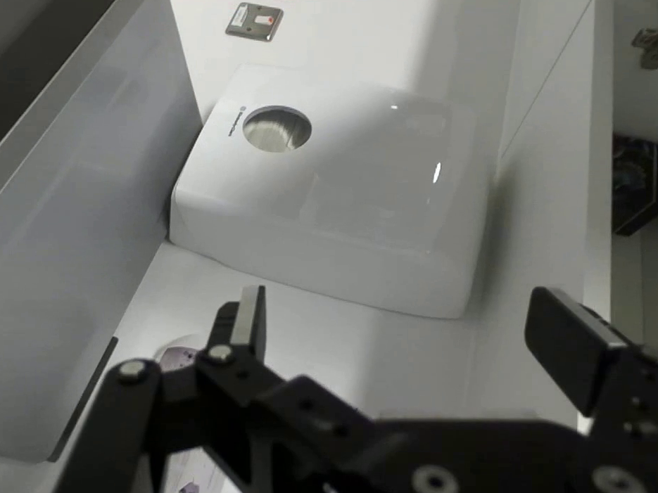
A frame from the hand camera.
### What depth would a depth sensor at the camera report for the point at (298,372)? Give it in cm. Answer in a sentence.
Measured from the camera, the point at (298,372) is 56.5 cm away.

### Could you work out the distance between the point at (298,372) and the point at (127,392)? Give it in cm. Answer in a sentence.
Going straight from the point at (298,372) to the point at (127,392) covers 48.0 cm.

### Camera distance of the point at (127,157)? Give it in cm. Answer in a sentence.
The distance between the lens and the point at (127,157) is 47.6 cm.

### Out of the point at (464,34) and the point at (514,117), which is closer in? Answer in a sentence.
Between the point at (464,34) and the point at (514,117), the one closer to the camera is the point at (514,117).

### I'd like the distance from the camera to the point at (190,52). Give it in cm. Answer in a sentence.
In camera coordinates, the point at (190,52) has a depth of 82.1 cm.

